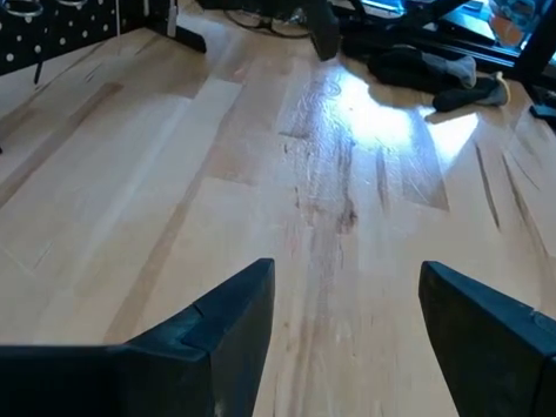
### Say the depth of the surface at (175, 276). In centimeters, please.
24.9

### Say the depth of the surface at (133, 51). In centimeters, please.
44.7

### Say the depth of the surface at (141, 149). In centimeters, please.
33.0

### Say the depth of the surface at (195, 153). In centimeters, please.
33.9

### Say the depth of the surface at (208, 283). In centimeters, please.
24.9

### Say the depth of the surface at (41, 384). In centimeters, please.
3.8

